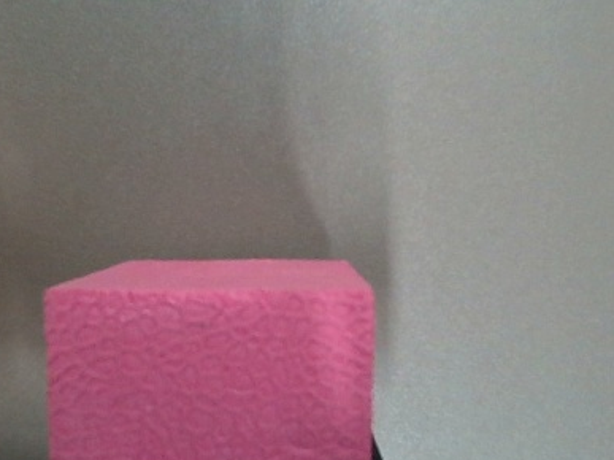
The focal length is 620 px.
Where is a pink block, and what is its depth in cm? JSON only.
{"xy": [210, 381], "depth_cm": 10.2}
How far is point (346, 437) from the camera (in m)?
0.104
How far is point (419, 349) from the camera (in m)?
0.185
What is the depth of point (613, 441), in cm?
18.8
